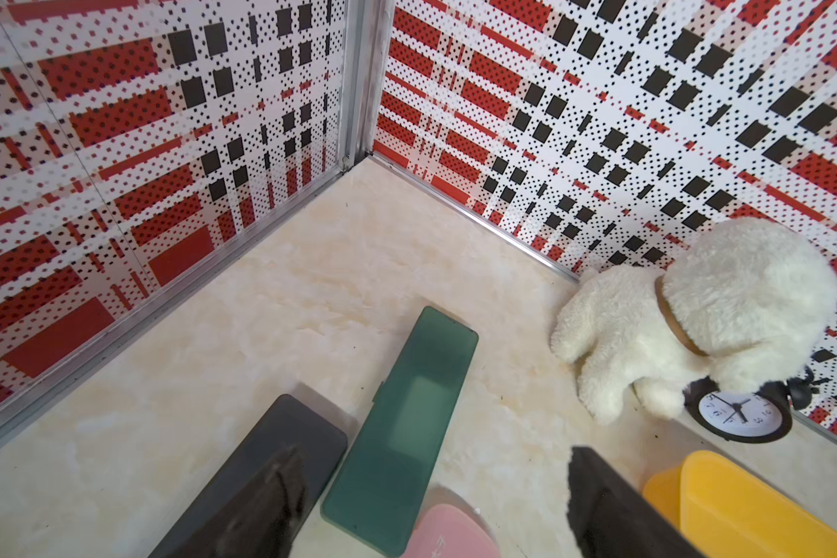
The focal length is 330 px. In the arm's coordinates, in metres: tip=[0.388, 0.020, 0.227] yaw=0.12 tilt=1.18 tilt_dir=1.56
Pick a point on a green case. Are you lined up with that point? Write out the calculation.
Green case: pixel (377, 491)
Where the gripper would land if it went straight down: (351, 529)
Gap right in the picture: about 0.016 m
Gap up in the picture: about 0.023 m
Picture right, in the arm's axes = (cos(yaw), sin(yaw)) = (cos(0.12), sin(0.12)) = (0.993, 0.120)
Picture up, in the arm's axes = (-sin(yaw), cos(yaw)) = (-0.120, 0.993)
Move = gap right * picture right + gap up * picture up = 0.016 * (0.993, 0.120) + 0.023 * (-0.120, 0.993) = (0.013, 0.025) m
Goal = tip + move = (0.388, 0.020) + (0.013, 0.025) = (0.401, 0.045) m
Length of the move = sqrt(0.013^2 + 0.025^2) = 0.028 m
Lined up (within 0.02 m)? 0.028 >= 0.02, so no
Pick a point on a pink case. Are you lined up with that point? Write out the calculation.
Pink case: pixel (450, 549)
Where the gripper would land if it went straight down: (351, 529)
Gap right in the picture: about 0.077 m
Gap up in the picture: about -0.009 m
Picture right, in the arm's axes = (cos(yaw), sin(yaw)) = (cos(0.12), sin(0.12)) = (0.993, 0.120)
Picture up, in the arm's axes = (-sin(yaw), cos(yaw)) = (-0.120, 0.993)
Move = gap right * picture right + gap up * picture up = 0.077 * (0.993, 0.120) + (-0.009) * (-0.120, 0.993) = (0.078, 0.000) m
Goal = tip + move = (0.388, 0.020) + (0.078, 0.000) = (0.466, 0.020) m
Length of the move = sqrt(0.078^2 + 0.000^2) = 0.078 m
Lined up (within 0.02 m)? 0.078 >= 0.02, so no
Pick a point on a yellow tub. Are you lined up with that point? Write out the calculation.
Yellow tub: pixel (760, 536)
Where the gripper would land if it went straight down: (351, 529)
Gap right in the picture: about 0.405 m
Gap up in the picture: about 0.003 m
Picture right, in the arm's axes = (cos(yaw), sin(yaw)) = (cos(0.12), sin(0.12)) = (0.993, 0.120)
Picture up, in the arm's axes = (-sin(yaw), cos(yaw)) = (-0.120, 0.993)
Move = gap right * picture right + gap up * picture up = 0.405 * (0.993, 0.120) + 0.003 * (-0.120, 0.993) = (0.402, 0.052) m
Goal = tip + move = (0.388, 0.020) + (0.402, 0.052) = (0.790, 0.072) m
Length of the move = sqrt(0.402^2 + 0.052^2) = 0.405 m
Lined up (within 0.02 m)? 0.405 >= 0.02, so no
